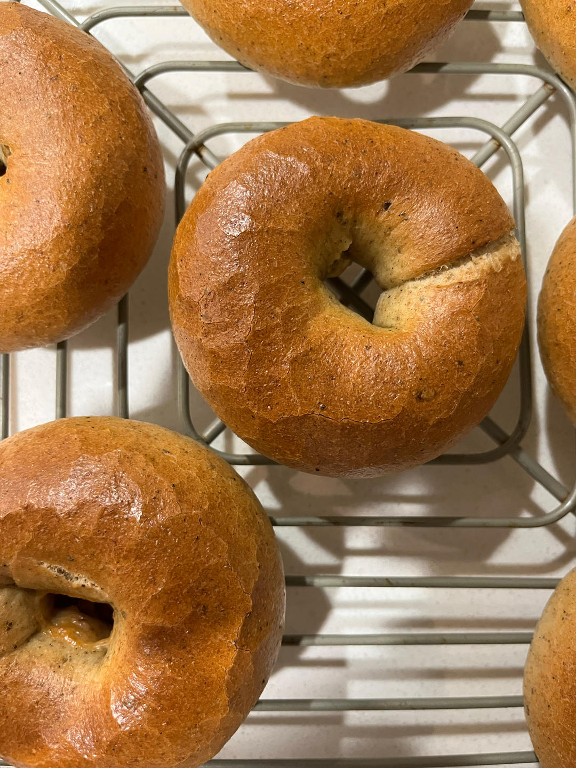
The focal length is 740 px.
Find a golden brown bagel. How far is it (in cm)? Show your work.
Pixel: (322, 342)
Edge pixels: (236, 154), (457, 437)
Size in pixels = sqrt((457 - 236)^2 + (437 - 154)^2) = 359 px
Real size: about 10.0 cm
Depth = focal length * real size / size in pixels = 740 * 10.0 / 359 = 20.6 cm
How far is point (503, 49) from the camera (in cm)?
26.1
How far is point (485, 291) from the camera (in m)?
0.20
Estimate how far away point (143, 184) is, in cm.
21.8
